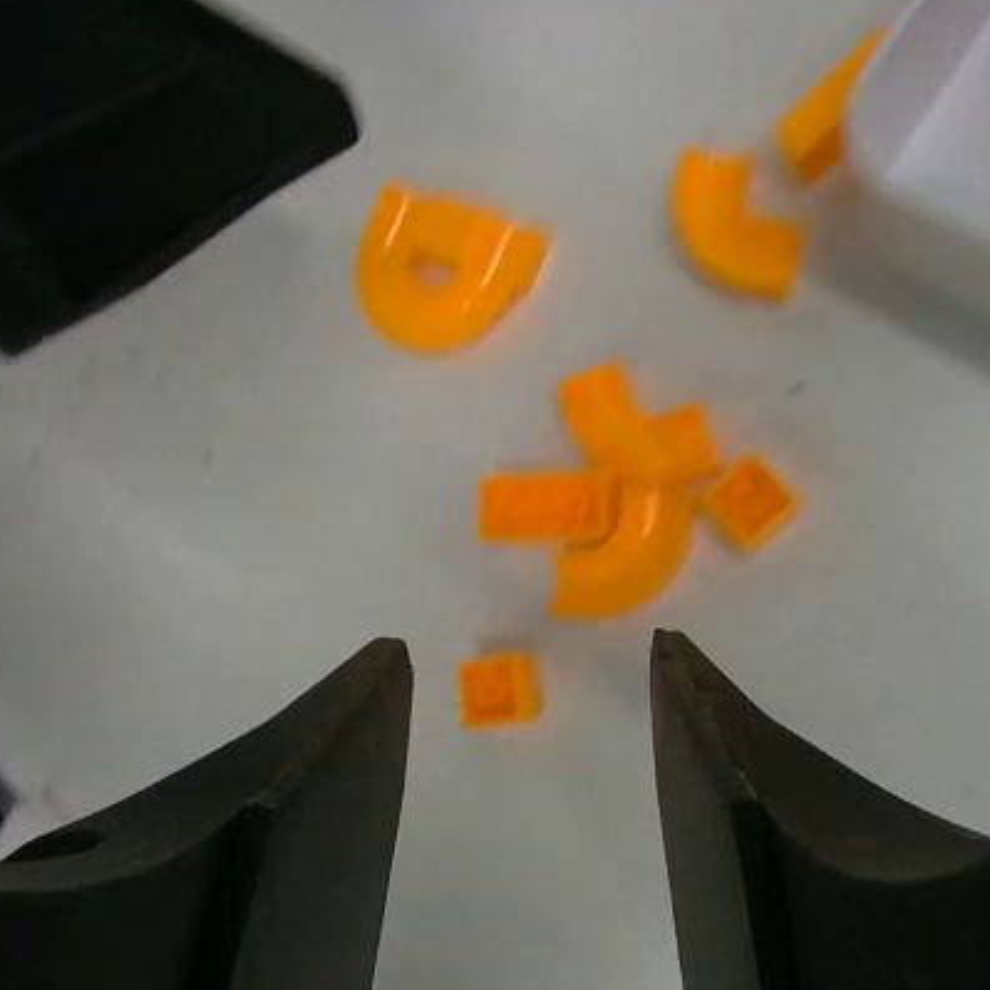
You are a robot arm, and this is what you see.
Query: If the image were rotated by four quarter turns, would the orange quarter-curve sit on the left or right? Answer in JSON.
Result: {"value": "right"}
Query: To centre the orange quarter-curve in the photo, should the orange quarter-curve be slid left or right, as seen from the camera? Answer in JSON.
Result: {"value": "left"}
